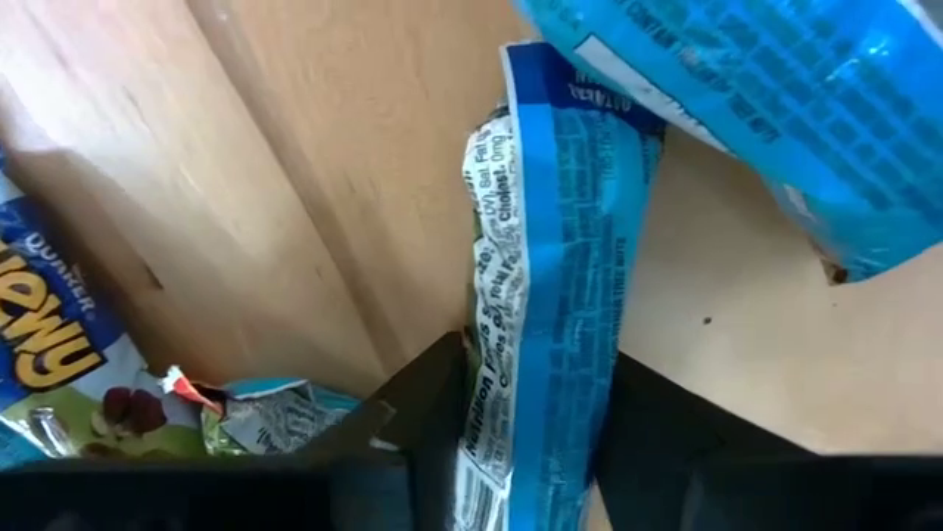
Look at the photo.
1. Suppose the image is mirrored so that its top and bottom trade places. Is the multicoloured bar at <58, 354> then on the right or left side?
Left
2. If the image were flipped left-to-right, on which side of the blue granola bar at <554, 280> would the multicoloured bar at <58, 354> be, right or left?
Right
